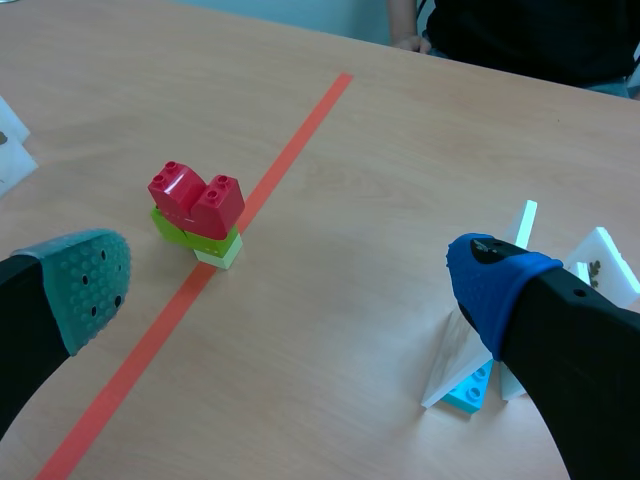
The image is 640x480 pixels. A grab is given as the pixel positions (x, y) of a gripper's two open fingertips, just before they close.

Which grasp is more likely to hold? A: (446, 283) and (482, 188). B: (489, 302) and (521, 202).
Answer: B

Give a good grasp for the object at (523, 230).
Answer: [[481, 238], [532, 257]]

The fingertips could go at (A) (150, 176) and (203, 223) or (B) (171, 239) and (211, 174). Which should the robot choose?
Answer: B

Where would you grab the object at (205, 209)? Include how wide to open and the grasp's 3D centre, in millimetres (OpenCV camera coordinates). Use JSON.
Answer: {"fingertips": [[149, 212], [251, 197]], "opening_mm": 85, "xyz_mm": [-104, -28, 325]}

